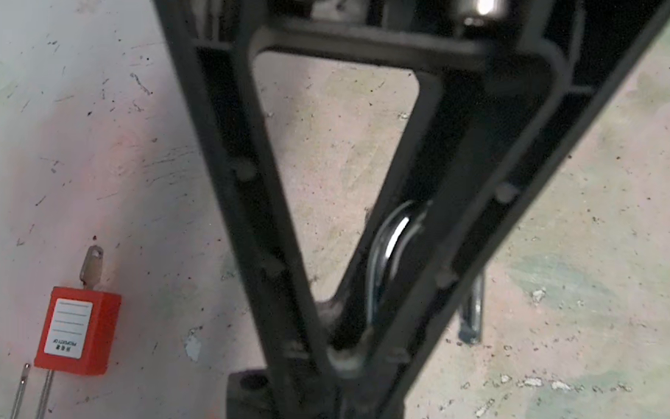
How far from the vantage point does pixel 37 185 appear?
0.362 meters

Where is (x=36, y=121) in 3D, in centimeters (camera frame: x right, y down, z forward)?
(-23.9, -6.6, 38.0)

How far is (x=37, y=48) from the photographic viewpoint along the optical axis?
0.402 metres

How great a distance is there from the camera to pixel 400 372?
0.086 metres

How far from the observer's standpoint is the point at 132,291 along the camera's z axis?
0.321 metres

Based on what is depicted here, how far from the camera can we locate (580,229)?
26.8 centimetres

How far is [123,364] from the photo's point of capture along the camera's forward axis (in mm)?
309

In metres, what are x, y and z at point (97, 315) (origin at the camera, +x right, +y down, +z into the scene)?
(-0.144, 0.059, 0.300)

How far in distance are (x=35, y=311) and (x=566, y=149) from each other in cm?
36.2

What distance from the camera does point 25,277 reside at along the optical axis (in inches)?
13.53

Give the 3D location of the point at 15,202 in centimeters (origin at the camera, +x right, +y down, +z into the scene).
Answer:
(-24.1, -0.6, 36.3)

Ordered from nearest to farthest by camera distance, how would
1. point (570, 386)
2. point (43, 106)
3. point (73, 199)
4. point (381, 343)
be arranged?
point (381, 343) → point (570, 386) → point (73, 199) → point (43, 106)

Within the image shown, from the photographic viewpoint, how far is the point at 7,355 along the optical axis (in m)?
0.331

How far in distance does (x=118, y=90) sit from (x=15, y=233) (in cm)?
12.2

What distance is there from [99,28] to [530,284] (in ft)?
1.201

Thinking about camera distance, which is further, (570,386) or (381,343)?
(570,386)

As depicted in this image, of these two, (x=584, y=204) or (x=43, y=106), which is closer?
(x=584, y=204)

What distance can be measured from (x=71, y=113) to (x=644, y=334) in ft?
1.298

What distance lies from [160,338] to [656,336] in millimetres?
268

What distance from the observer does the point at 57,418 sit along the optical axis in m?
0.310

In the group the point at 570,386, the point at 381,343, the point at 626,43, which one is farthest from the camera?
the point at 570,386

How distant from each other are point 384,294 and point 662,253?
0.230 metres

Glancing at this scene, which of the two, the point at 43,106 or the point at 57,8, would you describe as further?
the point at 57,8
